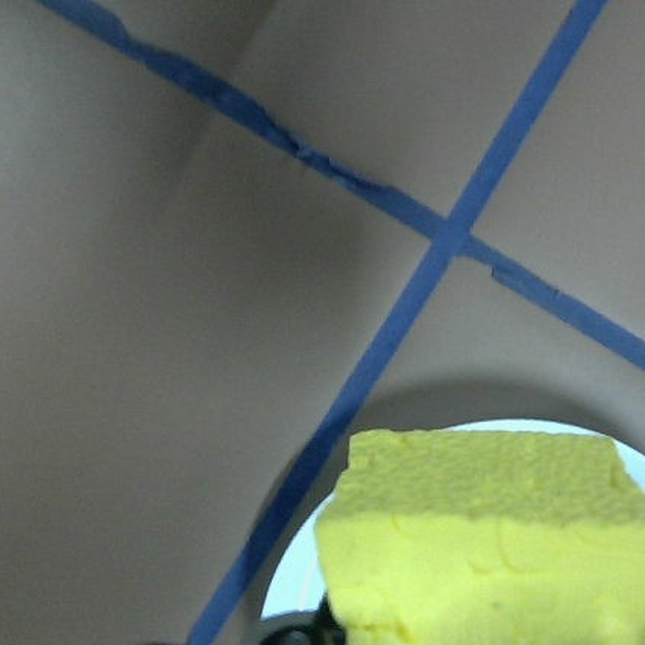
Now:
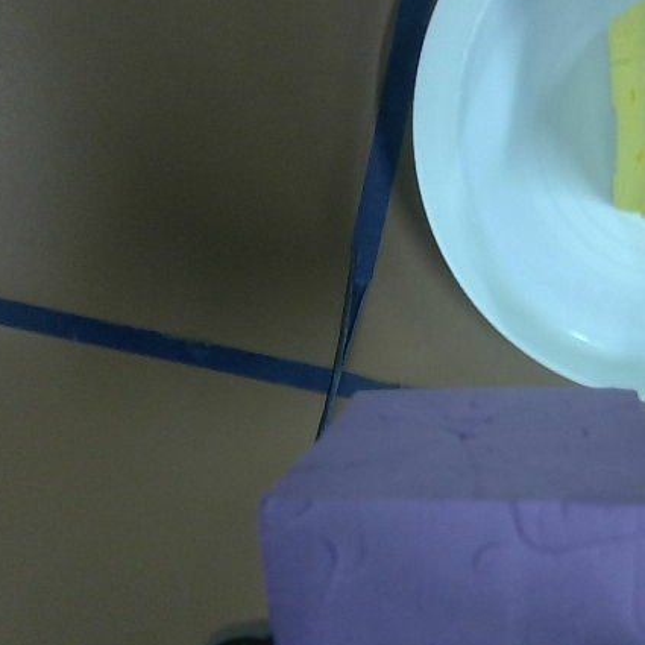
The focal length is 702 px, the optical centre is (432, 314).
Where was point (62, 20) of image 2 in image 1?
out of view
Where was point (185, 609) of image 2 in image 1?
out of view
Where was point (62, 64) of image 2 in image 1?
out of view
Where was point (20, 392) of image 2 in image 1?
out of view
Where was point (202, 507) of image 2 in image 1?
out of view
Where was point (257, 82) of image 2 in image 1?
[144, 481]
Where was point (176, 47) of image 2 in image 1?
[80, 434]
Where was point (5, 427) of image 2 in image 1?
out of view
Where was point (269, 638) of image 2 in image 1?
on the gripper
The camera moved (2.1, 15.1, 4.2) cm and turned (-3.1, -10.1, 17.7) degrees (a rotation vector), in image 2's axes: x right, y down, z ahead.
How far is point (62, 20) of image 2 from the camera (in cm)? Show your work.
Same point in image 1: out of view, so can't triangulate
Depth by eye ≈ 23.6 cm
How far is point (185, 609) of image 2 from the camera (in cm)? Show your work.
Same point in image 1: out of view, so can't triangulate
Depth by eye ≈ 28.5 cm
